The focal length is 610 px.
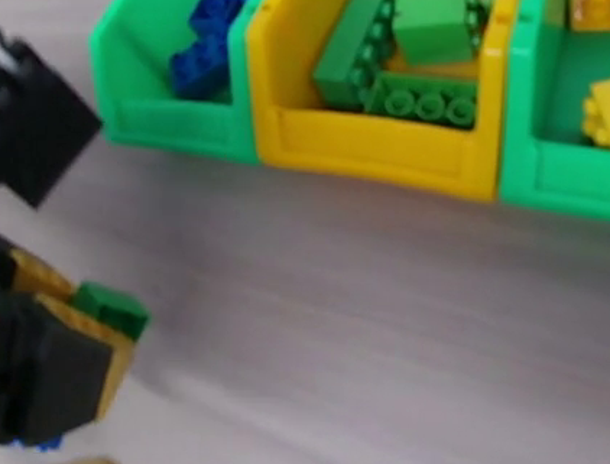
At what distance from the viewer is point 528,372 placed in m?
0.24

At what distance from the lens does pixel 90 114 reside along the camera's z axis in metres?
0.20

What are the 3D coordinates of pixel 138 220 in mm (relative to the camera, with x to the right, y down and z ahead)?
(-103, -6, 361)

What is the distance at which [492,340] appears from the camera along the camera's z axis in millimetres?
252

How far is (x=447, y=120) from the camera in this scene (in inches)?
11.10

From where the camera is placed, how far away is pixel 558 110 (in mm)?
278

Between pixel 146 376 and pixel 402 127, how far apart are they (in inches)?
7.39

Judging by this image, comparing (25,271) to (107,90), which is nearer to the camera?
(25,271)

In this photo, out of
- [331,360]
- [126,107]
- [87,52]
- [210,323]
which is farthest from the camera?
[87,52]

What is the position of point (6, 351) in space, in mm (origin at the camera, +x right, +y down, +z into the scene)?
(-107, 43, 190)

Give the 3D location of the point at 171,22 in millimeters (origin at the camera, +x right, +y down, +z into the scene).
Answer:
(-91, -136, 374)

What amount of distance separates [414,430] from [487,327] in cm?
5.6

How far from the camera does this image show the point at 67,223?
387mm

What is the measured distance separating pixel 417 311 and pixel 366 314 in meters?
0.02

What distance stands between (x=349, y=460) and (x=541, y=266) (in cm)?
12.3

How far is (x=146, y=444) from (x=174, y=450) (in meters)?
0.02

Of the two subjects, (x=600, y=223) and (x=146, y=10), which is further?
(x=146, y=10)

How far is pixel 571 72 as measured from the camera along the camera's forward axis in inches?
11.16

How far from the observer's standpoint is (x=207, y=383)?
0.979 ft

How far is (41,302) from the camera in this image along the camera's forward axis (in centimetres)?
21.6

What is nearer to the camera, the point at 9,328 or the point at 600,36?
the point at 9,328

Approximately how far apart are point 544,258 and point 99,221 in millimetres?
269

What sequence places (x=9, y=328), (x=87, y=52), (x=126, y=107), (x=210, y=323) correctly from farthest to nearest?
(x=87, y=52) > (x=126, y=107) > (x=210, y=323) > (x=9, y=328)
